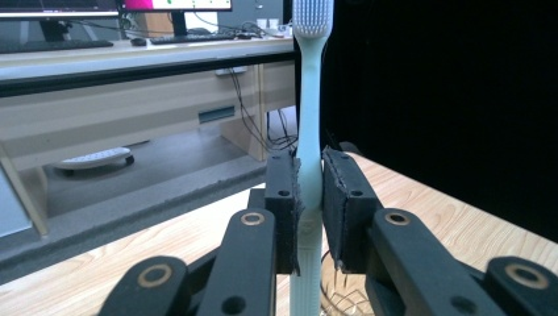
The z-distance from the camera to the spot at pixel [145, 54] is 110 centimeters.
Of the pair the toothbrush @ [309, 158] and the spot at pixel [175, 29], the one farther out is the spot at pixel [175, 29].
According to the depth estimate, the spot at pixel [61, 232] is 127 centimeters from the camera.
